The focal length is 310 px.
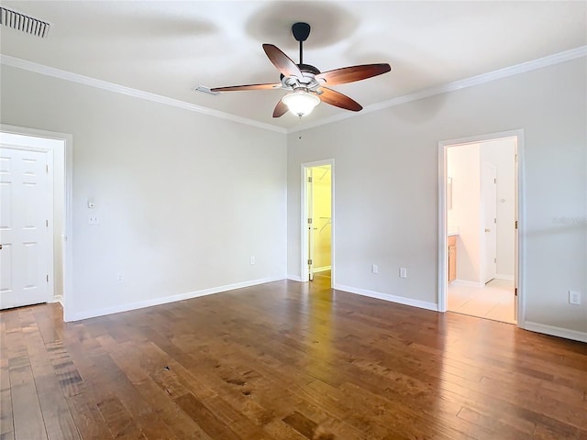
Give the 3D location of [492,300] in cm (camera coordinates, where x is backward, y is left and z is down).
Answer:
(-444, -282, 114)

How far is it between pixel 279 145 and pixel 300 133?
449mm

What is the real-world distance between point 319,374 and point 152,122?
3.69m

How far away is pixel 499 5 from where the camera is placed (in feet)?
7.59

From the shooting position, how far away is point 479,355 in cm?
272

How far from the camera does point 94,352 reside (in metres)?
2.80

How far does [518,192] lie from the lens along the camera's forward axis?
3311mm

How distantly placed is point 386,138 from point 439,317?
2.44 metres

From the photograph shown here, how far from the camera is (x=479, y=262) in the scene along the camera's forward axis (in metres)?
5.26

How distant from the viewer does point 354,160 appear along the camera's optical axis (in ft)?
15.8

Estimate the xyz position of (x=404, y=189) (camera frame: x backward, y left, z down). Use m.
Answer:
(-4.25, -1.51, -0.42)

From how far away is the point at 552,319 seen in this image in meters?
3.15

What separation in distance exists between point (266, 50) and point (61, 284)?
454cm

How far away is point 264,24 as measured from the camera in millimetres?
2543

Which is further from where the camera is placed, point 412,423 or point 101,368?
point 101,368

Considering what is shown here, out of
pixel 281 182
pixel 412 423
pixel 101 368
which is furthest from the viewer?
pixel 281 182

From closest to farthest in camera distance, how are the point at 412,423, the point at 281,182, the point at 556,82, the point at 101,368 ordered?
the point at 412,423
the point at 101,368
the point at 556,82
the point at 281,182

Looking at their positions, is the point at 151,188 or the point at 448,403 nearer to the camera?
the point at 448,403

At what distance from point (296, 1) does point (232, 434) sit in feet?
9.38

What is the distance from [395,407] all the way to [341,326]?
1.44 m

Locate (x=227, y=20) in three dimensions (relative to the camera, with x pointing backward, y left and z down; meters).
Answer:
(-2.50, 0.52, -1.59)

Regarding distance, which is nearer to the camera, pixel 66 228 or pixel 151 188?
pixel 66 228

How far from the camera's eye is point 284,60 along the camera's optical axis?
2.14 meters
